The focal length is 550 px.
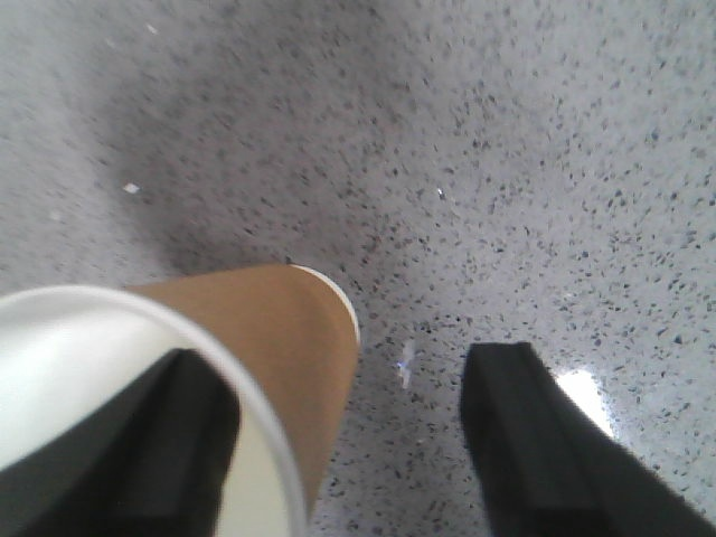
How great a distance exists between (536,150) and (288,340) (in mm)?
129

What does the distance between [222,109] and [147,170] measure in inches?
1.75

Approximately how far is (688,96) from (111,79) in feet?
0.76

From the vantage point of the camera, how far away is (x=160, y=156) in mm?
245

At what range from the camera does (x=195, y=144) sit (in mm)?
241

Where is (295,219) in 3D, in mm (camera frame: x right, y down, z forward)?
(-21, -11, 234)

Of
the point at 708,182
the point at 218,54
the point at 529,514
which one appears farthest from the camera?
the point at 218,54

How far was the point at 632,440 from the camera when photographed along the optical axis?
21.5 cm

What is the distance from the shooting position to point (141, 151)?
0.25 metres

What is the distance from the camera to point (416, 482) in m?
0.23

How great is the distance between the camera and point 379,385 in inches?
9.14

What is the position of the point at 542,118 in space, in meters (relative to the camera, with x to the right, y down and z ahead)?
(0.075, -0.049, 0.210)

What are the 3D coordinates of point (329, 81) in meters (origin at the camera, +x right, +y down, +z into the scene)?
(-0.006, -0.068, 0.226)

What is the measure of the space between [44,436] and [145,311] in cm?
5.9

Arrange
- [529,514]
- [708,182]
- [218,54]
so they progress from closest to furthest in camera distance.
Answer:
[529,514], [708,182], [218,54]

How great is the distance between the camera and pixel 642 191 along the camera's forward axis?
20.5 cm

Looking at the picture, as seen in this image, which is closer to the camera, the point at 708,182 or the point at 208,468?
the point at 208,468

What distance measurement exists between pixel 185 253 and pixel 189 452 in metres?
0.18

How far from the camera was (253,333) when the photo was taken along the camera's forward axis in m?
0.12

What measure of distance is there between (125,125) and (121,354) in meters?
0.14

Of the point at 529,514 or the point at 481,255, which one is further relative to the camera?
the point at 481,255

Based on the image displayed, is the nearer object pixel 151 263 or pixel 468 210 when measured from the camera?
pixel 468 210

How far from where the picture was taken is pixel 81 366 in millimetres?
139
